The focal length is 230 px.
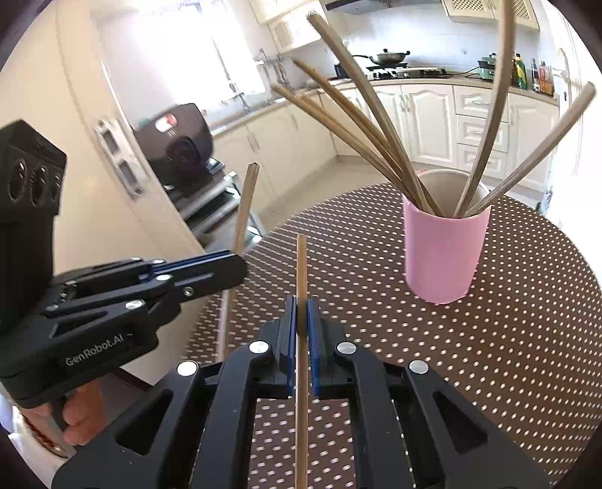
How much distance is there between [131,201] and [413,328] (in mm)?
396

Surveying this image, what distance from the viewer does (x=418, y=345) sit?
18.1cm

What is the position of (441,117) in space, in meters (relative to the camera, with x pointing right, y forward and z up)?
(1.003, 1.244, 0.918)

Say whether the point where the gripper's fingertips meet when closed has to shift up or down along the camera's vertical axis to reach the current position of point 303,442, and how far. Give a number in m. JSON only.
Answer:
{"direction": "down", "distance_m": 0.056}

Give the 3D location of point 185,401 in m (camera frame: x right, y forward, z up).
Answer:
(-0.033, 0.050, -0.045)

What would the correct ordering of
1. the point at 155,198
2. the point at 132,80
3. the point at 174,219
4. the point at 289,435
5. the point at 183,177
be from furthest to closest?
the point at 132,80
the point at 183,177
the point at 174,219
the point at 155,198
the point at 289,435

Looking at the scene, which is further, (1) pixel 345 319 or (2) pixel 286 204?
(2) pixel 286 204

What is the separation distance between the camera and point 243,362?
69 mm

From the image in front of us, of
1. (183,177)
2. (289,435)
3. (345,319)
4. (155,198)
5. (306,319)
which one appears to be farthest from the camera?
(183,177)

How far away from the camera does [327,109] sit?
73.72 inches

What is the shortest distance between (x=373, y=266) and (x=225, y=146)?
4.721ft

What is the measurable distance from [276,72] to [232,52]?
0.548m

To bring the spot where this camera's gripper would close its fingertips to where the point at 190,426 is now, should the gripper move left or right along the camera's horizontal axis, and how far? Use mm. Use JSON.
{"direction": "left", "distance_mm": 33}

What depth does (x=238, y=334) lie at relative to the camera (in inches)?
10.05

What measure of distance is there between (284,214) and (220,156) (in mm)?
646

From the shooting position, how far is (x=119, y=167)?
24.8cm

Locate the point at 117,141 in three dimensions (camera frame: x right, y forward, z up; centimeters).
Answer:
(-26.3, 23.3, 15.2)

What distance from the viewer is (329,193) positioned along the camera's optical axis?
70.62 inches

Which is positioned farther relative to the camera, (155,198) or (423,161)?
(423,161)

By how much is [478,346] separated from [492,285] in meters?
0.077

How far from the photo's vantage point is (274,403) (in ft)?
0.594

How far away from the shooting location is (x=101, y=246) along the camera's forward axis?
9.81 inches

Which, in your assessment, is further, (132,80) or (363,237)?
(132,80)

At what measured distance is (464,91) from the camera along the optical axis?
3.204 feet

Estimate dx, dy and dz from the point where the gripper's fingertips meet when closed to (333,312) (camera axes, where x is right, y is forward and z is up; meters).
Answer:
(0.034, 0.111, -0.034)

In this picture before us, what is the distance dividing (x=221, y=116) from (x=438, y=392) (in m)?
2.322

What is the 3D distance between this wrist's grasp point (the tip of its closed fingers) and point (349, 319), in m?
0.117
